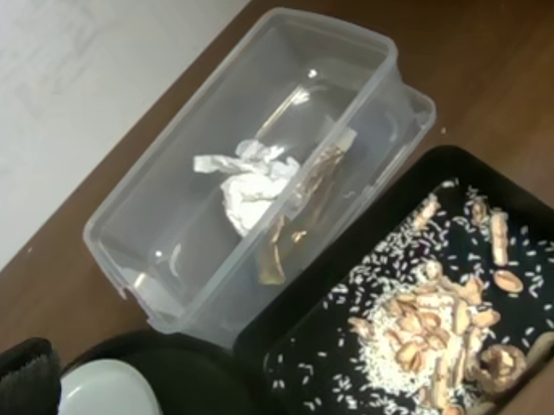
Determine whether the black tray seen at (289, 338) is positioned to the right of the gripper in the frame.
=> No
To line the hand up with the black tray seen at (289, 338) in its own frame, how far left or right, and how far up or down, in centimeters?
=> 1.6 left; 25.8 down
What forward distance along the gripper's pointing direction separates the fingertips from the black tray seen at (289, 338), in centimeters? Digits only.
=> 29.8
